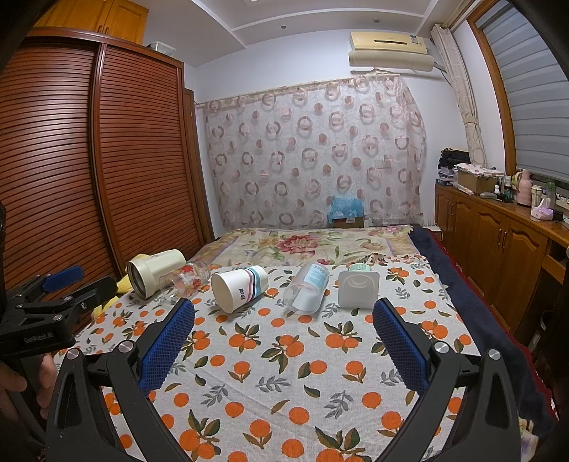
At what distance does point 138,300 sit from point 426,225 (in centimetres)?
240.5

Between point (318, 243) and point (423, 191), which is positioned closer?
point (318, 243)

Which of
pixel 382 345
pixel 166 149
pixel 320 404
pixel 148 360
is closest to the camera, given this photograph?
pixel 148 360

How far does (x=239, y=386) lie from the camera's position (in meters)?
0.21

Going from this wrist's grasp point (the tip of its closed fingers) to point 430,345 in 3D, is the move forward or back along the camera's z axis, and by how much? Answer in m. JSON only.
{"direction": "back", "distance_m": 0.065}

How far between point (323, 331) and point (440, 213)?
218.8 cm

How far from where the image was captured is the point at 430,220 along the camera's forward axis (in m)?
1.94

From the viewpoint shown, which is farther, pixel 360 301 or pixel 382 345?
pixel 360 301

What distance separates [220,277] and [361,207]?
192.5cm

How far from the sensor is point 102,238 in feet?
2.47

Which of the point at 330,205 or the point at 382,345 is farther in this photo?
the point at 330,205

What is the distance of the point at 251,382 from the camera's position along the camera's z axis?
21.5 cm

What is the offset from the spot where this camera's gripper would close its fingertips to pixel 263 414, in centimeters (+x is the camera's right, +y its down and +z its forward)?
(-2.2, 14.3, 4.1)

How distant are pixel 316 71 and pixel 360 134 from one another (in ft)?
2.68

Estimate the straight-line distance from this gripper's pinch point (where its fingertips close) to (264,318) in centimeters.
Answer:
22.0

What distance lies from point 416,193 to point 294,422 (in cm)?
224.7

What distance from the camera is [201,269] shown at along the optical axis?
0.43 m

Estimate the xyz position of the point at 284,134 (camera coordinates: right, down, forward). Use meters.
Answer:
(0.007, -1.069, 2.041)

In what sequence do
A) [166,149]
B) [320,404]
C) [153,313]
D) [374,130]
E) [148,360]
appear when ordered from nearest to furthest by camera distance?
[148,360] → [320,404] → [153,313] → [166,149] → [374,130]

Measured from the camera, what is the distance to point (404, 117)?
166.0 centimetres

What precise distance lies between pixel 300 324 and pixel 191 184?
1383 millimetres

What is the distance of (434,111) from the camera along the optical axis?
5.066ft

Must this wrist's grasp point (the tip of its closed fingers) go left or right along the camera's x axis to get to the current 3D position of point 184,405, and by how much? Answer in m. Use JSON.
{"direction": "left", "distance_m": 0.115}

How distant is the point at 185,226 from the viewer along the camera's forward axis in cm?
133.3

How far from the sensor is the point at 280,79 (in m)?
1.85

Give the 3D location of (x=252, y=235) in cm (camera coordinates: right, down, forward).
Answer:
(-22.0, -3.0, 155.3)

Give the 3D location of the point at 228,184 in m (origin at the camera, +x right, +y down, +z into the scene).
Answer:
(-0.613, -0.612, 2.351)
